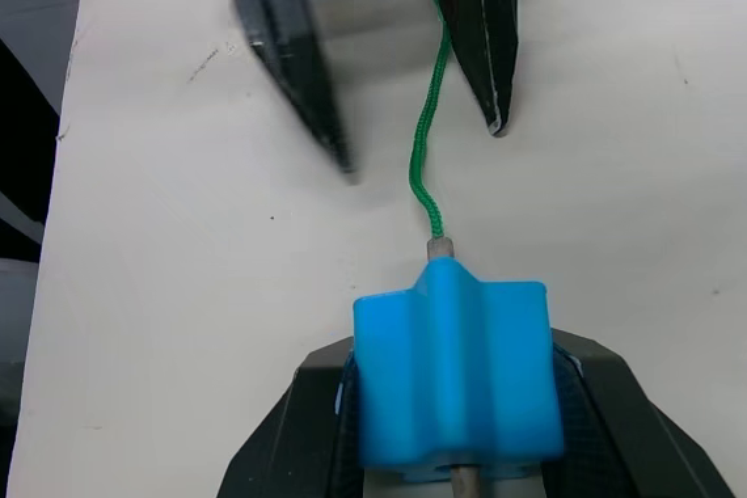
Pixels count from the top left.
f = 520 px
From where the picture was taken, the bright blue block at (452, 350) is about 74 millimeters away.
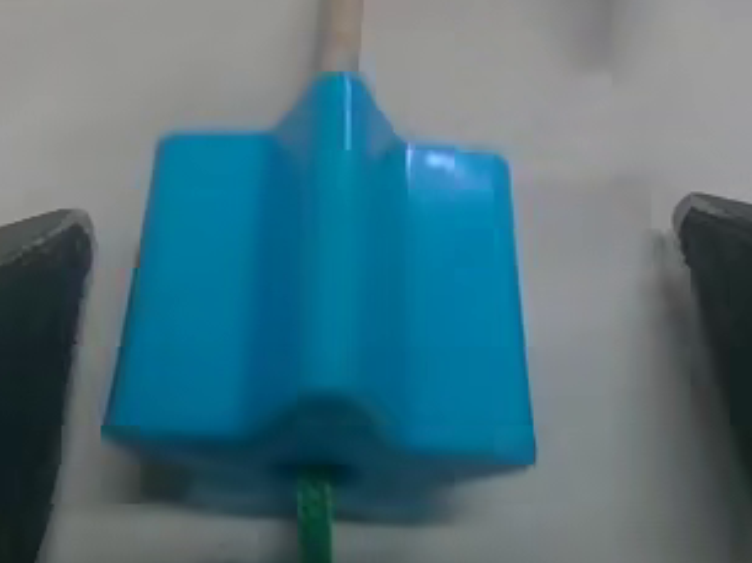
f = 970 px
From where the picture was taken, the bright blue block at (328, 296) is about 74 millimeters away.
